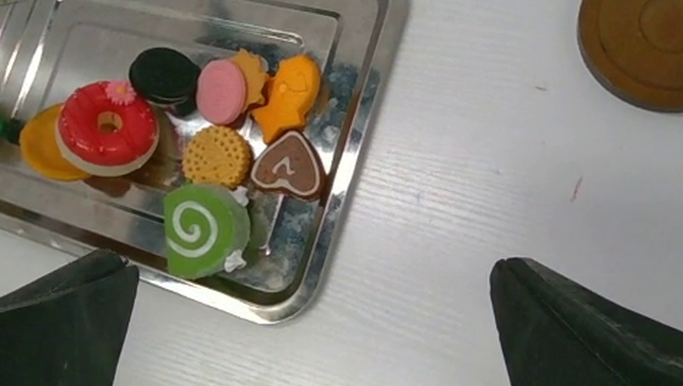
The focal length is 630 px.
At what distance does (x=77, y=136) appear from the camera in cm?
40.4

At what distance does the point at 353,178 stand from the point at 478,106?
0.09 m

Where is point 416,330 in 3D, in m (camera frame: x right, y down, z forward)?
(0.045, 0.084, 0.387)

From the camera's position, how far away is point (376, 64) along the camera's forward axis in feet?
1.35

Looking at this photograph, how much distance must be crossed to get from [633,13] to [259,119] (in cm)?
24.4

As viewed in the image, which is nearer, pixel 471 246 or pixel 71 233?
pixel 471 246

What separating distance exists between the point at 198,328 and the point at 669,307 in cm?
28.9

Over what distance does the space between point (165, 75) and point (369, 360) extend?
23.7 cm

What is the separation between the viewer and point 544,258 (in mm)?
377

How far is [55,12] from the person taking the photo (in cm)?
49.3

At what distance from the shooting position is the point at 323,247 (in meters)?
0.40

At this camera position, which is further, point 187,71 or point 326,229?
point 187,71

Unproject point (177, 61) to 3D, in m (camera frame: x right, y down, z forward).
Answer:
(-0.116, -0.093, 0.436)

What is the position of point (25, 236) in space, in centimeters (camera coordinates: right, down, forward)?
(-23.6, 3.2, 45.6)

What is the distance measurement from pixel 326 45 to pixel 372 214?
123 millimetres

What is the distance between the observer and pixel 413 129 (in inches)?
16.08

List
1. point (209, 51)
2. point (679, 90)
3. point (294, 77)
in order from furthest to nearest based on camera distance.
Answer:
point (209, 51), point (294, 77), point (679, 90)

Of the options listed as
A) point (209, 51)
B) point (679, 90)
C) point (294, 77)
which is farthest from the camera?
point (209, 51)

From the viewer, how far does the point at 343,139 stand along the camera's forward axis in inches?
16.30

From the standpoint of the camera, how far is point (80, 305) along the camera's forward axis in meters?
0.12

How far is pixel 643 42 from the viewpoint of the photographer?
37.6cm

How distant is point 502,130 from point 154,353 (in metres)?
0.28
